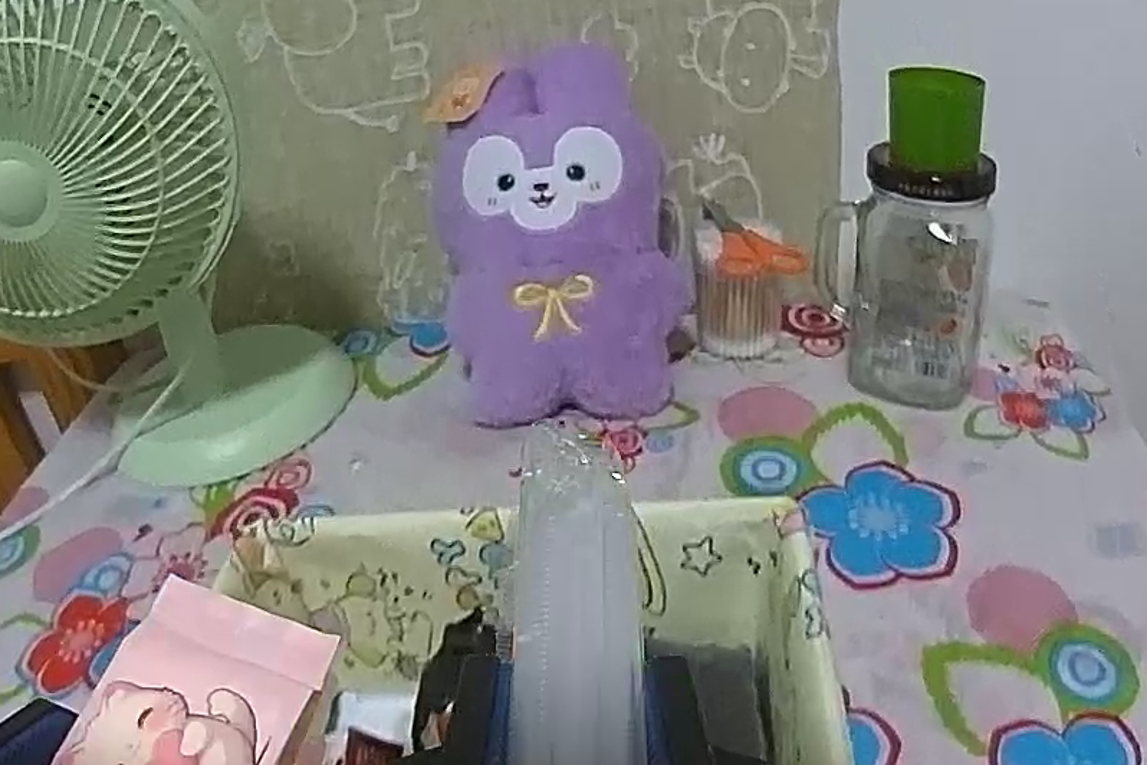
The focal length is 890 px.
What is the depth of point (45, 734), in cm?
12.4
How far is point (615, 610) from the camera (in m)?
0.132
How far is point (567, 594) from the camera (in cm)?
13.4
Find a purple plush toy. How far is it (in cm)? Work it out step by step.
Location: (565, 291)
Edge pixels: (445, 250), (658, 224)
Span in pixels = √((658 − 445)² + (250 − 224)²) = 215 px
Physical span ≈ 12.3 cm
Distance from the camera = focal length × physical span / span in pixels = 890 × 12.3 / 215 = 50.9 cm
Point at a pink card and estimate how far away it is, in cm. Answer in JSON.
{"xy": [206, 699], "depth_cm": 13.1}
